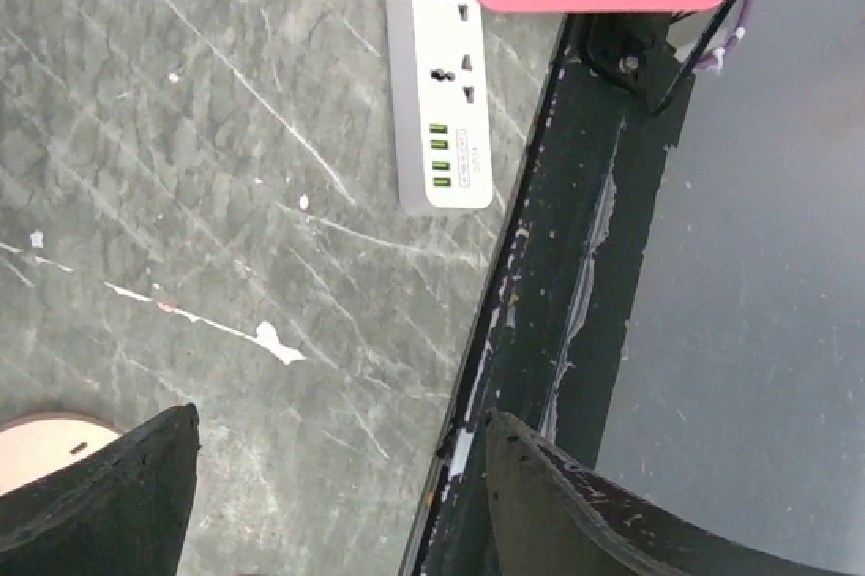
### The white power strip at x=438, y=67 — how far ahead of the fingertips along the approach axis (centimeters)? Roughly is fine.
30 cm along the approach axis.

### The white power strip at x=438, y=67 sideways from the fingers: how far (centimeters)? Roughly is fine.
4 cm right, roughly.

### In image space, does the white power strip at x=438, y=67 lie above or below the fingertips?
The white power strip at x=438, y=67 appears above the fingertips in the image.

